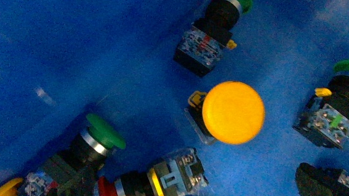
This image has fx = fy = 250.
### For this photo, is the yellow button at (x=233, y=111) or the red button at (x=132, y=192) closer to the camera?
It's the yellow button.

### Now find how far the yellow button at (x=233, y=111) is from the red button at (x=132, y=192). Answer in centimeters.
Looks like 9.0 cm.

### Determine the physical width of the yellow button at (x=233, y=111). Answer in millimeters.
I'd put it at 37 mm.

